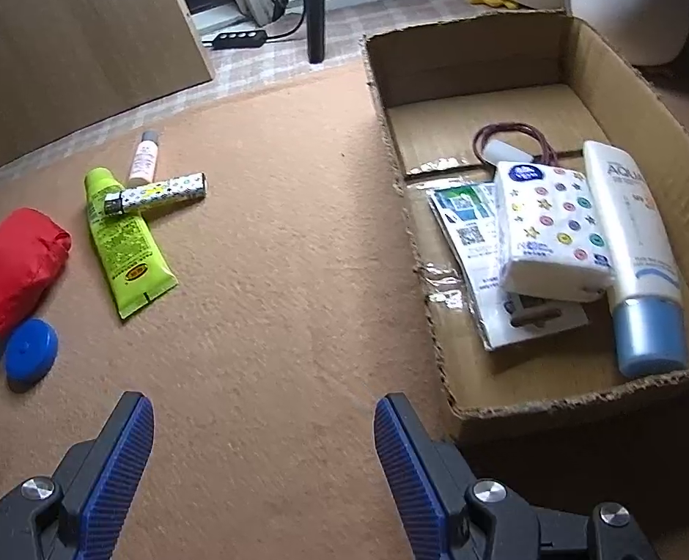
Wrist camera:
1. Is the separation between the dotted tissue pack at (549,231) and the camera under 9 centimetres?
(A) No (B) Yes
(A)
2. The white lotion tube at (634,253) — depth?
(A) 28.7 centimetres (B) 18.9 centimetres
(B)
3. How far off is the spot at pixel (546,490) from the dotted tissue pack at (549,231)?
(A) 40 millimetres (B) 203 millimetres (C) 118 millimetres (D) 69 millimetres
(C)
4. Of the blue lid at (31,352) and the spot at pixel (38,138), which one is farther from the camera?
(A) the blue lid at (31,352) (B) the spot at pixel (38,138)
(B)
